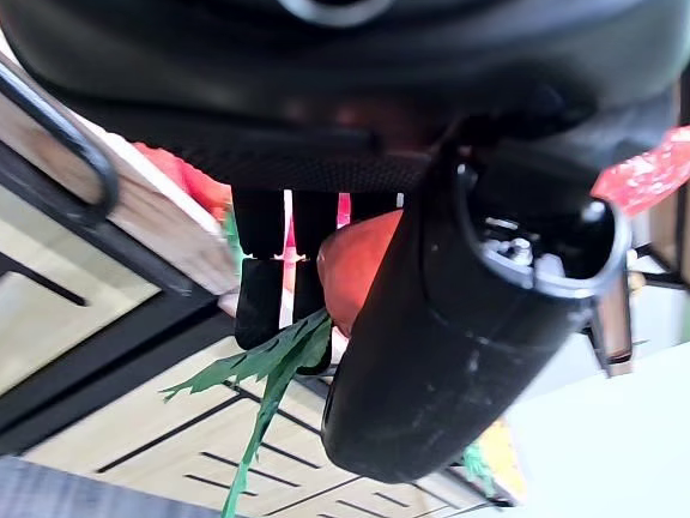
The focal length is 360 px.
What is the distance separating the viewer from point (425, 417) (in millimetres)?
69

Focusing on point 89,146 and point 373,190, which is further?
point 89,146

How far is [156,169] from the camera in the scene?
0.298 metres

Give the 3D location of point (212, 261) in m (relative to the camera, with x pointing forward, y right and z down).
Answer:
(0.353, -0.126, 0.004)

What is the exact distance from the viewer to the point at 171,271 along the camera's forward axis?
1.195 feet

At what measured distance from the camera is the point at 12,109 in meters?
0.250

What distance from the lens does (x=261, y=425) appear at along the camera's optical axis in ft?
0.451

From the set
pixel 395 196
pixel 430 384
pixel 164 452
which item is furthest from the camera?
pixel 164 452

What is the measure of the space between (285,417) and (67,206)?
0.458 meters

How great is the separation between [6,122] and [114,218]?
3.51 inches

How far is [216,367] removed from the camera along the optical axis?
150 mm

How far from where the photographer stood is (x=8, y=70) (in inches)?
9.36

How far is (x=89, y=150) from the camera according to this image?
27.3cm

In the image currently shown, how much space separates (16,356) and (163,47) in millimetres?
576

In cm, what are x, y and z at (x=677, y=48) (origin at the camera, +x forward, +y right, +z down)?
(4.3, 3.9, -2.5)

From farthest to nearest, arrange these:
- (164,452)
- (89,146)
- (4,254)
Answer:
(164,452) > (4,254) > (89,146)

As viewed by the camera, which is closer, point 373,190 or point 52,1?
point 52,1

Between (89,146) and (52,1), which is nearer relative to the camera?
(52,1)

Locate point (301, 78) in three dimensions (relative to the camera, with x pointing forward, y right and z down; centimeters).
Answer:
(4.8, -0.5, -2.2)

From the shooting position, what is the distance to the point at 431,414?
68 mm

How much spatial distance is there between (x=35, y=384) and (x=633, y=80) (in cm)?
65.3

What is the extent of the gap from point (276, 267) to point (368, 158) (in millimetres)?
90

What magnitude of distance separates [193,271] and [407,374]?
0.339 m
